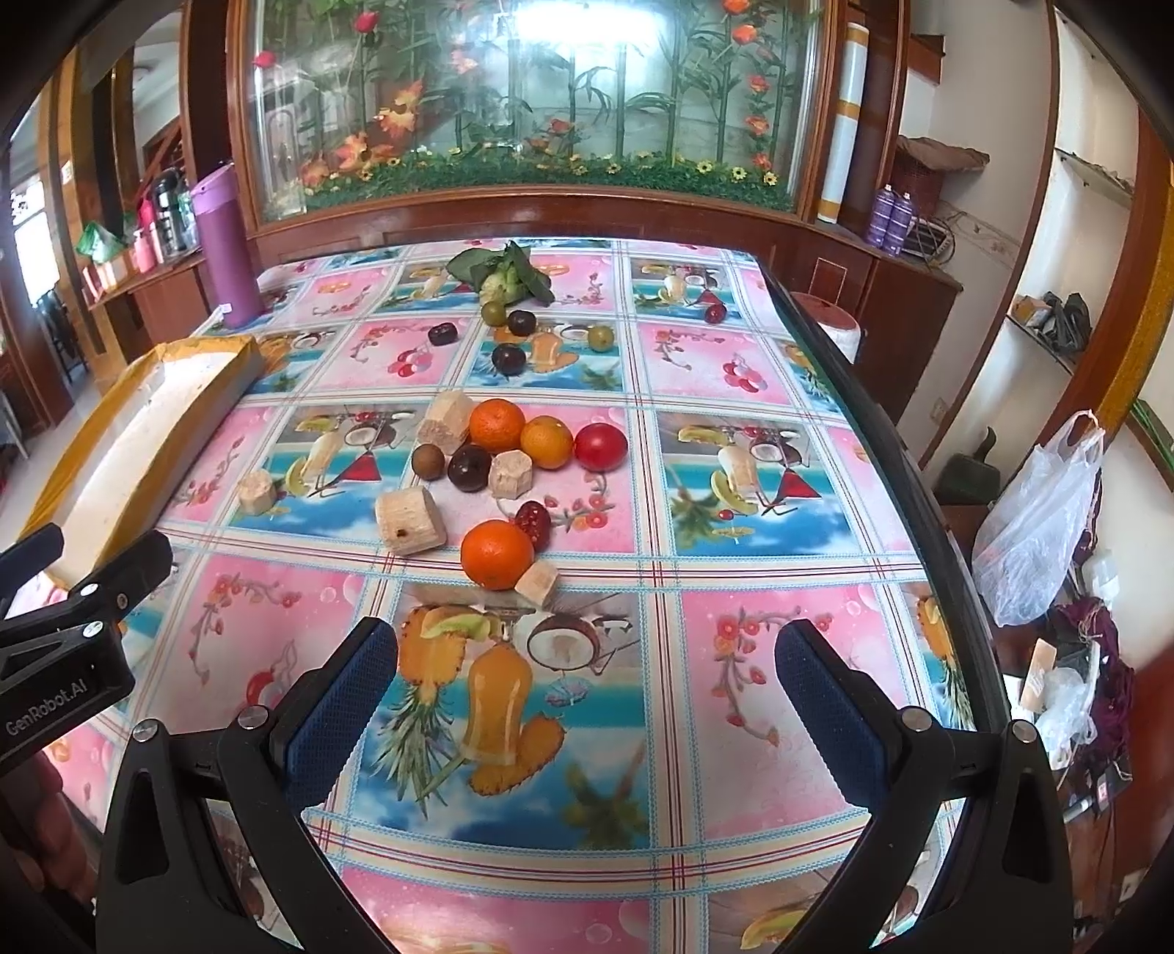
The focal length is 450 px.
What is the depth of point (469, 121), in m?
0.96
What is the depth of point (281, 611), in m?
0.20
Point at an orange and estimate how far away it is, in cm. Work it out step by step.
Position in the image: (495, 551)
Edge pixels: (472, 581), (516, 527)
Span in pixels = sqrt((516 - 472)**2 + (581 - 527)**2) = 70 px
Physical span ~ 3.3 cm
Depth = focal length * physical span / span in pixels = 450 * 3.3 / 70 = 21.2 cm
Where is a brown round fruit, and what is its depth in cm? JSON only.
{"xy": [425, 459], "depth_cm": 25.7}
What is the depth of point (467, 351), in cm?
37.6
